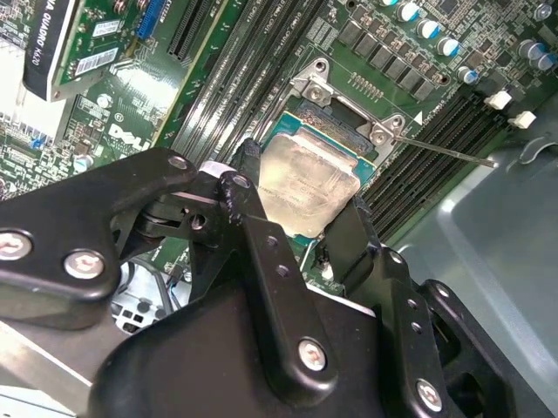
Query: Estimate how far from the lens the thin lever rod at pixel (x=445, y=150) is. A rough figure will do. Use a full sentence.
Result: The thin lever rod at pixel (x=445, y=150) sits 20 cm from the camera.
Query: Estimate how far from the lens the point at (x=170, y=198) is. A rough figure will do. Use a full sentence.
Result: The point at (x=170, y=198) sits 10 cm from the camera.
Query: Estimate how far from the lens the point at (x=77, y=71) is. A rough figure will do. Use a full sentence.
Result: The point at (x=77, y=71) sits 13 cm from the camera.
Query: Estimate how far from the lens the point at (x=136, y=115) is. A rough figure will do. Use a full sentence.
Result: The point at (x=136, y=115) sits 20 cm from the camera.
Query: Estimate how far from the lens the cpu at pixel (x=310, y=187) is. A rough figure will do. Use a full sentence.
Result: The cpu at pixel (x=310, y=187) sits 15 cm from the camera.
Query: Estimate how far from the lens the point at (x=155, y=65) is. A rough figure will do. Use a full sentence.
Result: The point at (x=155, y=65) sits 19 cm from the camera.
